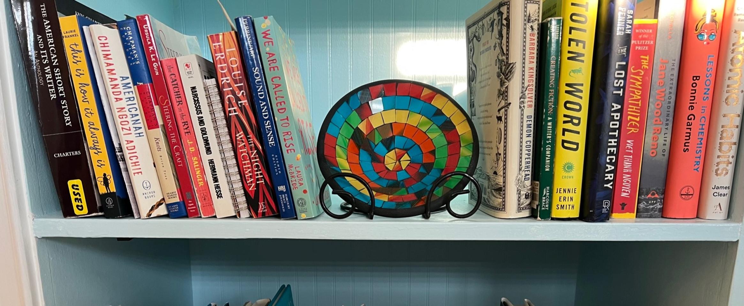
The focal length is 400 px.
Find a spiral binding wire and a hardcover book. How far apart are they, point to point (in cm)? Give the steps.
Spiral binding wire: at (226, 149), depth: about 44.0 cm
Hardcover book: at (265, 115), depth: about 43.1 cm
Offset in the image plane: about 5.8 cm
Depth offset = 44.0 - 43.1 = 0.9 cm
Straight-line distance = sqrt(offset in the image plane^2 + depth offset^2) = sqrt(5.8^2 + 0.9^2) = 5.9 cm
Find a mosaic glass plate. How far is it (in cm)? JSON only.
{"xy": [397, 145], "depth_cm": 47.1}
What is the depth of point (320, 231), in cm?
43.8
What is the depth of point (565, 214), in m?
0.44
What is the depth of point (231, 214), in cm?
45.4
